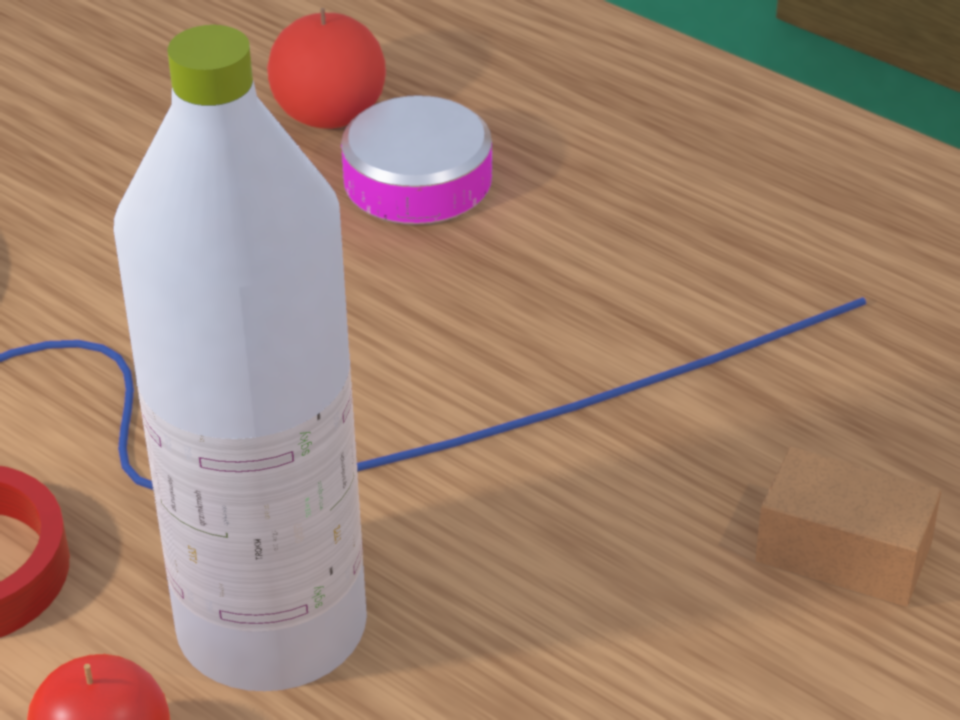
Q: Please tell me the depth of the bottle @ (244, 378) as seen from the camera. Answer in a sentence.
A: The z-distance from the camera to the bottle @ (244, 378) is 84.3cm.
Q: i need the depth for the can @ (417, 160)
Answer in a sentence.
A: From the viewpoint of this photo, the can @ (417, 160) is 120.6cm away.
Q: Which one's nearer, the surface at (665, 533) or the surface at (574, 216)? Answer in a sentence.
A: Of the surface at (665, 533) and the surface at (574, 216), the lower depth value goes to the surface at (665, 533).
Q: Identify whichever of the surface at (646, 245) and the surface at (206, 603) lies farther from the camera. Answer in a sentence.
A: Given the surface at (646, 245) and the surface at (206, 603), the farther one from the lens is the surface at (646, 245).
